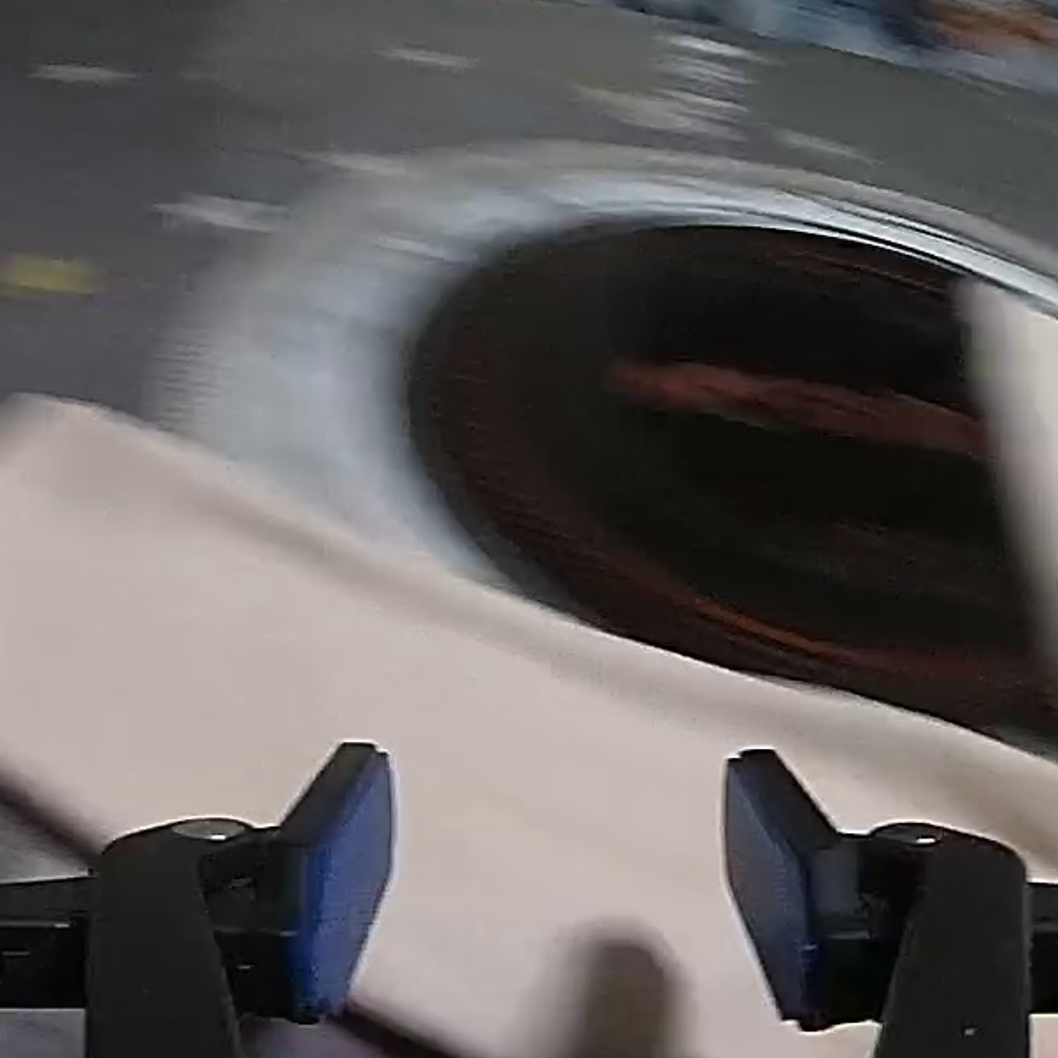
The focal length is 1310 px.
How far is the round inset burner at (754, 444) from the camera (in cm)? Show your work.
Actual span ≈ 14.8 cm
Endpoints: (411, 359), (1000, 505)
Span in the image = √((1000 − 411)² + (505 − 359)²) = 607 px
Distance from the camera = focal length × actual span ÷ span in the image = 1310 × 14.8 ÷ 607 = 31.9 cm
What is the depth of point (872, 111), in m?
0.531
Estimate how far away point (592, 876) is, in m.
0.192
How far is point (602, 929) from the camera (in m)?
0.183
